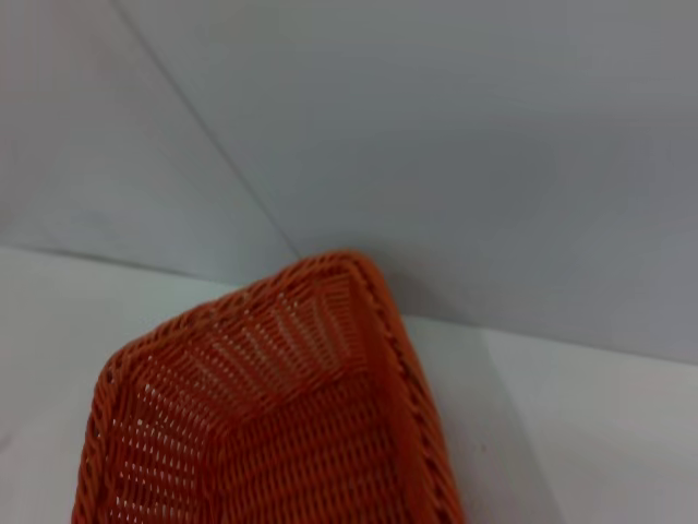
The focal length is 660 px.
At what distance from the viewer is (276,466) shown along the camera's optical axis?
0.455 m

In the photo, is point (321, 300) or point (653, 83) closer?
point (653, 83)

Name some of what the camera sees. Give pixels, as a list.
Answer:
- orange basket [273, 414]

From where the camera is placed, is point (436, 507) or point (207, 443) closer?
point (436, 507)

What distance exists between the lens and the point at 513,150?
31.2 cm

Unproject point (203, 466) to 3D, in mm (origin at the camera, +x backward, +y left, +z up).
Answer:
(-474, 109, -145)

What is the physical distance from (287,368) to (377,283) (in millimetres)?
118

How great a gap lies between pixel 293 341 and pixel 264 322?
0.028 metres

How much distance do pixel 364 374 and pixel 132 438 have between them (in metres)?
0.160

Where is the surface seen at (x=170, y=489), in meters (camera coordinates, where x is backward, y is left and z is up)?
(-0.445, 0.124, -0.151)

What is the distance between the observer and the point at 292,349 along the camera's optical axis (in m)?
0.469

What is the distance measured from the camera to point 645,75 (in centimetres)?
25.1

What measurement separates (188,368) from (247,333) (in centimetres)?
4.9

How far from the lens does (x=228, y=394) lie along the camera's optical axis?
48.2cm

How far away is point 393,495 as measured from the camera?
1.331 feet

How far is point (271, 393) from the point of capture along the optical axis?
1.603 feet

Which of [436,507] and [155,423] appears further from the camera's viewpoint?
[155,423]

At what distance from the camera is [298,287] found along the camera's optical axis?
43.7 centimetres
